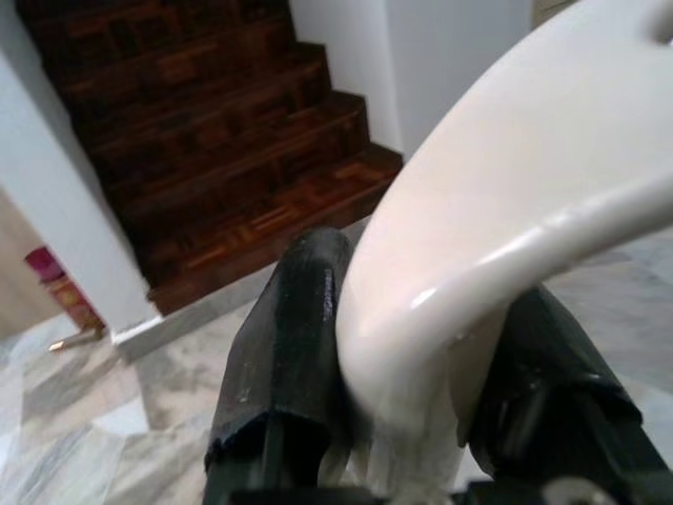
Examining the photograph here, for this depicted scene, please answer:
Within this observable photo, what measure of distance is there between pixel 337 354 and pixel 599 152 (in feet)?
0.161

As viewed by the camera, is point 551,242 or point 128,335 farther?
point 128,335

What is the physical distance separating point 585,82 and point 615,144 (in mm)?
13

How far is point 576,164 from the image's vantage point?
6.3 centimetres

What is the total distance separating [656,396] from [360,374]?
1.012 m

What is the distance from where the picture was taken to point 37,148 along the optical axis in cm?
90.5

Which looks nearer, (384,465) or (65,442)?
(384,465)

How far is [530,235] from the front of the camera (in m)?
0.064

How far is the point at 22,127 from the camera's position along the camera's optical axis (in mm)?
880

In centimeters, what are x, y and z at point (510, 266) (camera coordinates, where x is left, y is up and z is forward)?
(-2.7, -0.3, 6.6)

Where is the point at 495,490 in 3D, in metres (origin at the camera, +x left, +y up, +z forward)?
(-0.027, -0.041, 0.073)

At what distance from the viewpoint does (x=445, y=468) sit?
7.5 cm

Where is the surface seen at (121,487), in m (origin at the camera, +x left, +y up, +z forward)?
(0.467, -0.517, 0.924)

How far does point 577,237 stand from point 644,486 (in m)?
0.050

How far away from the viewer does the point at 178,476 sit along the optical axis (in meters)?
0.918

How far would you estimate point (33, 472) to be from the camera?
100.4 cm

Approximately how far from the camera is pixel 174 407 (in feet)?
3.486

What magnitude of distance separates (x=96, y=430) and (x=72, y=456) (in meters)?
0.067

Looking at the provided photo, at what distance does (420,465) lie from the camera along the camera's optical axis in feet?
0.232

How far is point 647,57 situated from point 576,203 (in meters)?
0.025
